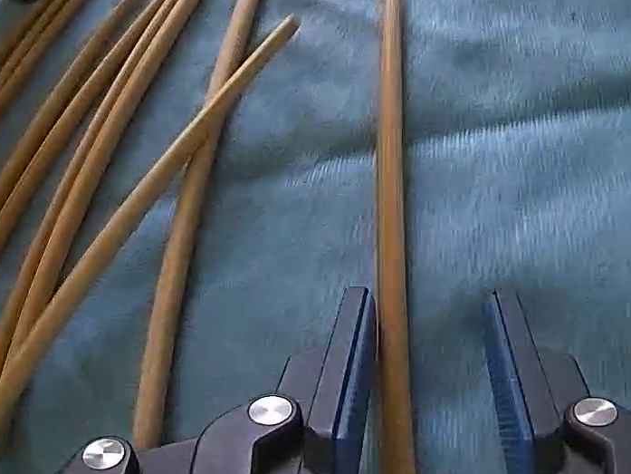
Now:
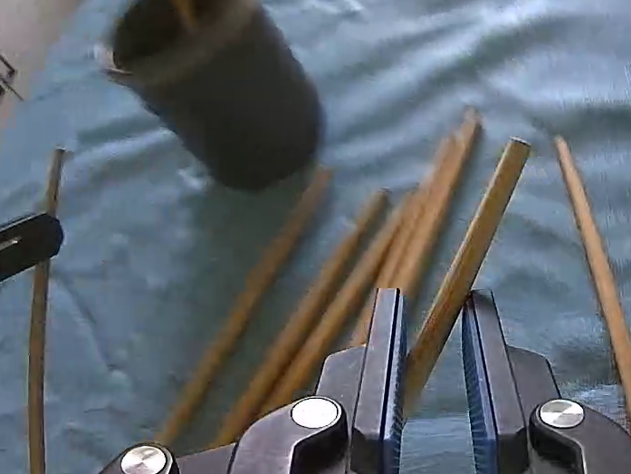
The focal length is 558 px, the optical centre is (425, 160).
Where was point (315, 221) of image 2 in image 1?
[84, 16]
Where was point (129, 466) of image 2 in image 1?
on the gripper
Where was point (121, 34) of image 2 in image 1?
out of view
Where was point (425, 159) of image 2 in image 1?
out of view
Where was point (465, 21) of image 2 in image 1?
out of view
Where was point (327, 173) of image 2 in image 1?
out of view
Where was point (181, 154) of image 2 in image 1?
out of view
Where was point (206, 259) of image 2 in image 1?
out of view
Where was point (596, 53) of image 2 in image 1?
out of view
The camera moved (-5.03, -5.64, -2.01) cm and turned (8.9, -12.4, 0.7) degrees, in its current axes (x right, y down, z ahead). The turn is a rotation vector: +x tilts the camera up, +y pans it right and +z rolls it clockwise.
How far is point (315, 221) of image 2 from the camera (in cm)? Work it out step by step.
Same point in image 1: (84, 16)
Lens distortion: too large to triangulate
Estimated depth ≈ 26.3 cm
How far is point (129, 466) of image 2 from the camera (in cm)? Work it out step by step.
Same point in image 1: it moves with the camera, so can't triangulate
Estimated depth ≈ 6.4 cm
